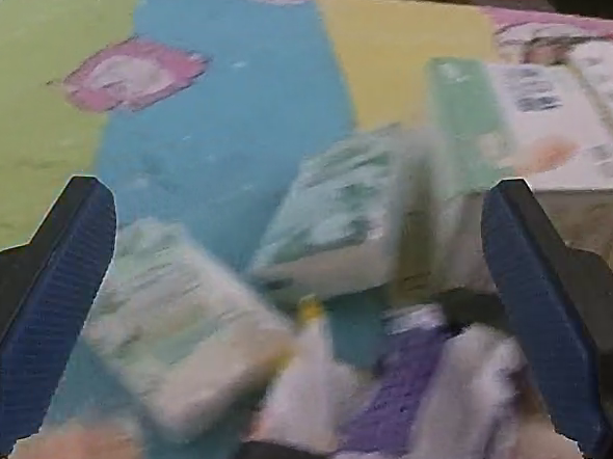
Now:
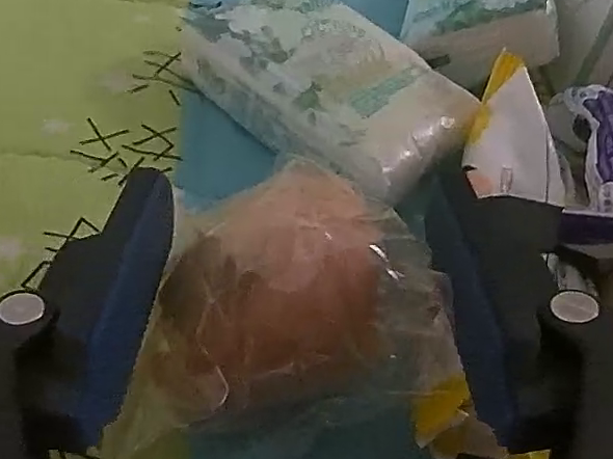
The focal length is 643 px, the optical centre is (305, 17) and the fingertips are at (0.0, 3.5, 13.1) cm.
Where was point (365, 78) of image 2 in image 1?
[176, 328]
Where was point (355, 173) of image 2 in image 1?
[153, 416]
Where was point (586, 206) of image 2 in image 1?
out of view
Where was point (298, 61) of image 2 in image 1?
[126, 312]
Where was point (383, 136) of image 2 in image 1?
[181, 383]
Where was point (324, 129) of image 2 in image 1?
[132, 378]
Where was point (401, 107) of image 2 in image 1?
[204, 354]
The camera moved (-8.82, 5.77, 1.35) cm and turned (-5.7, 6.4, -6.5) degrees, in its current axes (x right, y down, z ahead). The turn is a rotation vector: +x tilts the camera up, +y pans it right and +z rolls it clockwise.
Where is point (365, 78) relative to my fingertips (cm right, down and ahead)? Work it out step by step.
Match in image 1: (176, 328)
Lens distortion: significant, but it mostly cancels in the depth
Corrected for the turn = (176, 328) rotated by (5.7, -6.4, 6.5) degrees = (75, 241)
Disparity in x = 75 - 365 = -290 px
Pixels from centre = 75 - 305 = -230 px
Depth = (focal length * move right - pixels from centre * move ahead) / disparity = (643 * (-8.82) - (-230) * 1.35) / (-290) = (-5671.26 - (-310.5)) / (-290) = -5360.76 / (-290) = 18.5 cm
Right of the camera = (x - centre x) * depth / focal length = (365 - 305) * 18.5 / 643 = 1.7 cm
Down from the camera = (y - centre y) * depth / focal length = (78 - 17) * 18.5 / 643 = 1.8 cm
From the fingertips = (right, down, depth) - fingertips = (1.7, 1.8, 18.5) - (0.0, 3.5, 13.1) = (1.7, -1.7, 5.4) cm
If I closed now, would that point be between the fingertips? no
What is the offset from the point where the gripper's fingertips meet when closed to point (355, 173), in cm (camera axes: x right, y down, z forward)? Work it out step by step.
Match in image 1: (153, 416)
Lens distortion: too large to triangulate
Estimated depth: about 15.4 cm
Right of the camera = (x - centre x) * depth / focal length = (355 - 305) * 15.4 / 643 = 1.2 cm
Down from the camera = (y - centre y) * depth / focal length = (173 - 17) * 15.4 / 643 = 3.7 cm
From the fingertips = (right, down, depth) - fingertips = (1.2, 3.7, 15.4) - (0.0, 3.5, 13.1) = (1.2, 0.2, 2.3) cm
If I closed now, would that point be between the fingertips? no
